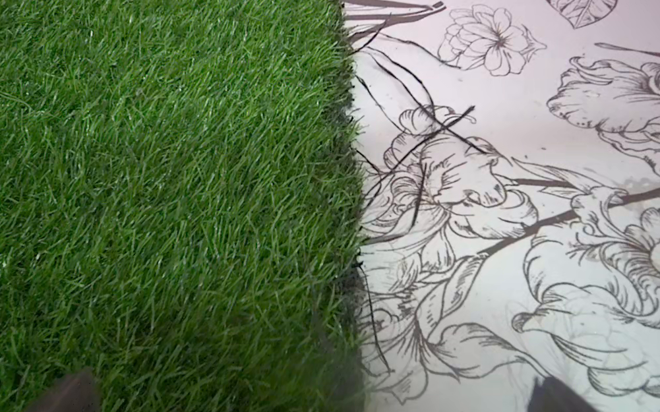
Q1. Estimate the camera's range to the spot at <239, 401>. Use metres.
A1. 0.154 m

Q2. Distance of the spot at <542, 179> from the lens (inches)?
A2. 8.2 in

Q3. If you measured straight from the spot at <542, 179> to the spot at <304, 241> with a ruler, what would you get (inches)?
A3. 4.5 in

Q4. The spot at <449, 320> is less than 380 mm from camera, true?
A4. yep

